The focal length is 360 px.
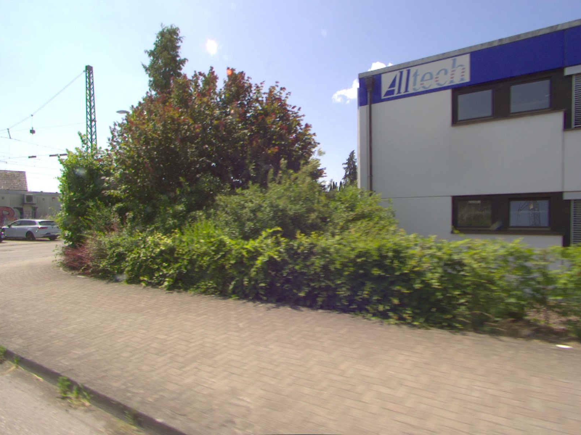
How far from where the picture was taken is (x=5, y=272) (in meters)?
10.4

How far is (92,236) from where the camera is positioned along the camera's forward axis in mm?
9370

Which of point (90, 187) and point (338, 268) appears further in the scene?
point (90, 187)

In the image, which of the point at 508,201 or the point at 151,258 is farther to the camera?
the point at 508,201

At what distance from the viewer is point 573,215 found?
27.5 ft

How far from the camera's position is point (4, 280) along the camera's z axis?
8.88 metres

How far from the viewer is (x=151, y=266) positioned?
7.10 meters

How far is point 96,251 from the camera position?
8250 mm

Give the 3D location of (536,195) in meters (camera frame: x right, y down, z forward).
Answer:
(6.27, -0.55, 8.91)

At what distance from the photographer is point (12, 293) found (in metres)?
7.28

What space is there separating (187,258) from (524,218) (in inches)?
363

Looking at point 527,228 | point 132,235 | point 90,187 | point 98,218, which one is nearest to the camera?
point 132,235

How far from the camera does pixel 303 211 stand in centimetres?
665

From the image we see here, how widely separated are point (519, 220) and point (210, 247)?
875cm

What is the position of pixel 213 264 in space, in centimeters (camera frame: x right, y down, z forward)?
(-138, 81, 641)

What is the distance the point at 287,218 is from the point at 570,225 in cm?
718

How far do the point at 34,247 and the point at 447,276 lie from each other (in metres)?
23.1

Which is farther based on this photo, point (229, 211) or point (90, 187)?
point (90, 187)

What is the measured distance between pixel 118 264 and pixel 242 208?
9.76 feet

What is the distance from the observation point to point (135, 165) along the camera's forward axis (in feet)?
28.0

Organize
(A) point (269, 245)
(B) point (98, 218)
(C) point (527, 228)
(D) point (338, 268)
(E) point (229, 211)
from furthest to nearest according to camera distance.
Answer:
(B) point (98, 218) > (C) point (527, 228) > (E) point (229, 211) > (A) point (269, 245) > (D) point (338, 268)

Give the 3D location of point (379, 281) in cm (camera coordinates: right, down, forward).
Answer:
(119, 81, 469)

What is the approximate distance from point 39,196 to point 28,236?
751cm
